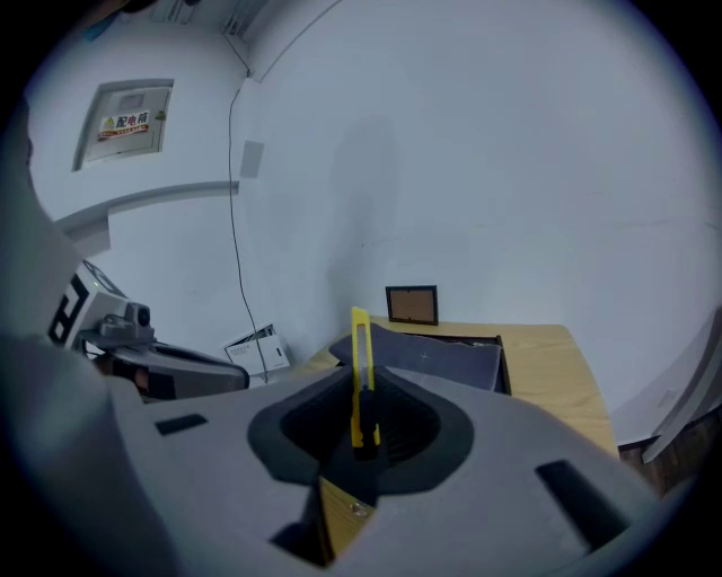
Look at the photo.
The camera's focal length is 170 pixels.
the spot at pixel (380,214) depth:
17.9 inches.
box pixel:
(439,357)
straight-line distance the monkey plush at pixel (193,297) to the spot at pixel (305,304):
Monkey plush not visible.
